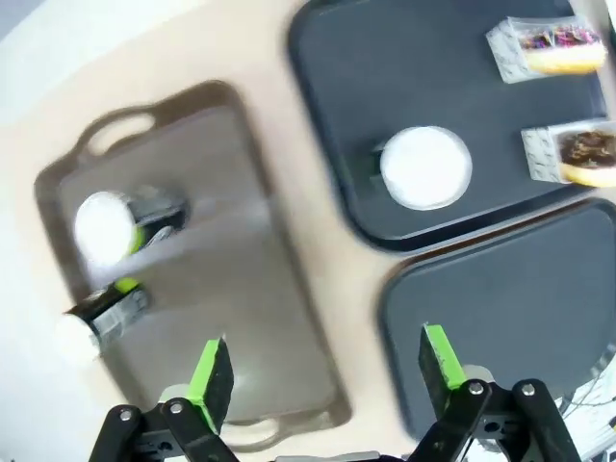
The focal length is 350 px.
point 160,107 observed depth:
11.7 inches
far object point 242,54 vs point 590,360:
point 590,360
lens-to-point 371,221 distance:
13.0 inches
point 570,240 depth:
12.6 inches
